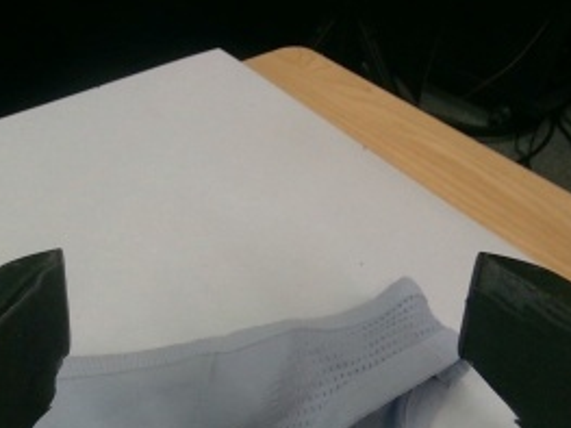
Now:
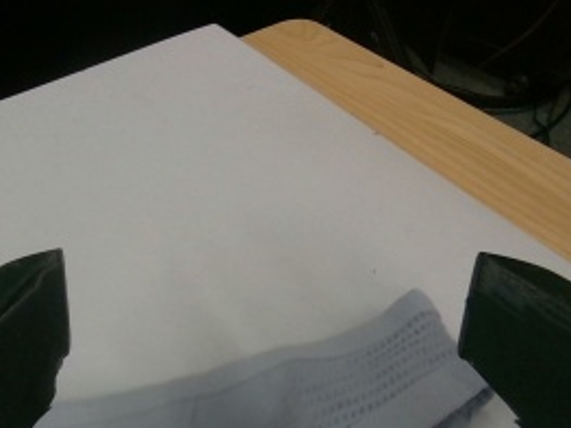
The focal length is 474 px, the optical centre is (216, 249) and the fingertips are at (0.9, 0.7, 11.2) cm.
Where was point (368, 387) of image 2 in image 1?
[362, 353]
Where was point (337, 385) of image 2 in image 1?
[336, 350]
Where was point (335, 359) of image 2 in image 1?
[334, 331]
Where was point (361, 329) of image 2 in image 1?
[356, 308]
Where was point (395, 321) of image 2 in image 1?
[388, 302]
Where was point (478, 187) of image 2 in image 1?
[456, 198]
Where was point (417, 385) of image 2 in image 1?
[404, 352]
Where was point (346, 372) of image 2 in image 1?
[343, 341]
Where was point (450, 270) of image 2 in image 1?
[431, 265]
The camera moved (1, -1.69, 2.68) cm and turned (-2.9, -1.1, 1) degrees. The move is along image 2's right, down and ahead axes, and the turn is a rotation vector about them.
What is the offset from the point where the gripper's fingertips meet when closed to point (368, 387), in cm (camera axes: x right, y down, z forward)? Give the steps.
In image 1: (362, 353)
Lens distortion: small
Corrected for the turn = (362, 353) rotated by (2.9, 1.1, -1) degrees = (372, 326)
Shift in y = 326 - 387 = -61 px
Pixels from centre = 326 - 249 = 77 px
Depth = (focal length × move down - pixels from centre × move ahead) / shift = (474 × (-1.69) - 77 × 2.68) / (-61) = (-801.06 - 206.36) / (-61) = -1007.42 / (-61) = 16.5 cm
Right of the camera = (x - centre x) × depth / focal length = (368 - 216) × 16.5 / 474 = 5.3 cm
Down from the camera = (y - centre y) × depth / focal length = (387 - 249) × 16.5 / 474 = 4.8 cm
Offset = (right, down, depth) - fingertips = (5.3, 4.8, 16.5) - (0.9, 0.7, 11.2) = (4.4, 4.1, 5.3) cm
Between the fingers? no
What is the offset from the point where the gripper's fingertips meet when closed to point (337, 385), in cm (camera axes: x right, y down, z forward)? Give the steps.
In image 1: (336, 350)
Lens distortion: small
Corrected for the turn = (336, 350) rotated by (2.9, 1.1, -1) degrees = (346, 323)
Shift in y = 323 - 385 = -62 px
Pixels from centre = 323 - 249 = 74 px
Depth = (focal length × move down - pixels from centre × move ahead) / shift = (474 × (-1.69) - 74 × 2.68) / (-62) = (-801.06 - 198.32) / (-62) = -999.38 / (-62) = 16.1 cm
Right of the camera = (x - centre x) × depth / focal length = (337 - 216) × 16.1 / 474 = 4.1 cm
Down from the camera = (y - centre y) × depth / focal length = (385 - 249) × 16.1 / 474 = 4.6 cm
Offset = (right, down, depth) - fingertips = (4.1, 4.6, 16.1) - (0.9, 0.7, 11.2) = (3.2, 3.9, 4.9) cm
Between the fingers? no
